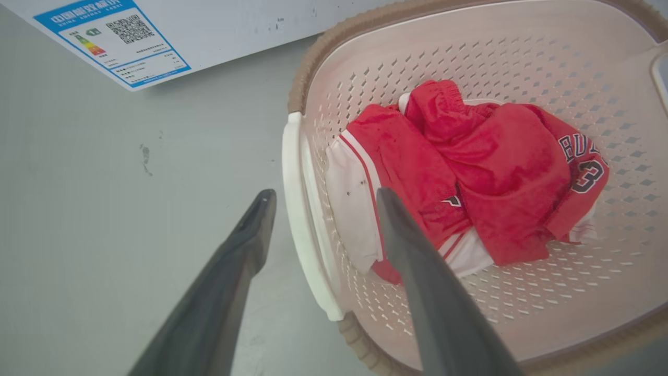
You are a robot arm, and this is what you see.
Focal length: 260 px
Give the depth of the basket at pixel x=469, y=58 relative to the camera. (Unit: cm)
about 23.7 cm
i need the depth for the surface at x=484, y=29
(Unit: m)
about 0.208 m
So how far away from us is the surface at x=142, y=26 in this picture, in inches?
about 8.7 in
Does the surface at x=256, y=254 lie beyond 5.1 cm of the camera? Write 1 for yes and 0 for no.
1
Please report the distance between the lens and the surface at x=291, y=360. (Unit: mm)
about 252 mm
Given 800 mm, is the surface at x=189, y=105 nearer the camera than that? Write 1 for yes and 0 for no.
1
